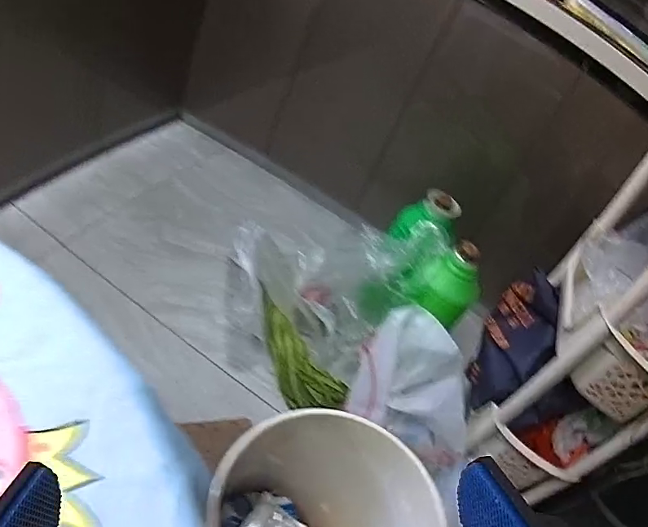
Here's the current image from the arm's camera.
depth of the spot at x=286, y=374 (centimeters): 96
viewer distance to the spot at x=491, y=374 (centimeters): 91
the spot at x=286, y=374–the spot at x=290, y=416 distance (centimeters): 59
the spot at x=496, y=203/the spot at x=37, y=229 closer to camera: spot at x=37, y=229
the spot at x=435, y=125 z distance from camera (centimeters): 116
